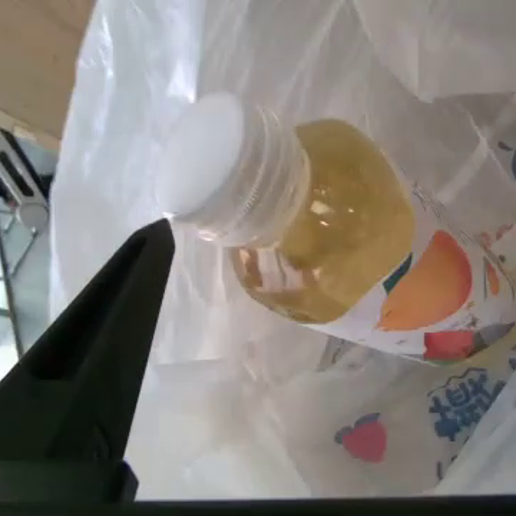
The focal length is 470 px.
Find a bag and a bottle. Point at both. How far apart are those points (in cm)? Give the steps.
Bag: pixel (285, 413), depth ~ 27.5 cm
Bottle: pixel (353, 257), depth ~ 13.8 cm
Offset in the image plane ~ 9.7 cm
Depth offset = 27.5 - 13.8 = 13.7 cm
Straight-line distance = sqrt(offset in the image plane**2 + depth offset**2) = sqrt(9.7**2 + 13.7**2) = 16.8 cm
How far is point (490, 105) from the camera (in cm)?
25.5
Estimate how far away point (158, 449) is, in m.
0.233
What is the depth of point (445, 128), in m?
0.263
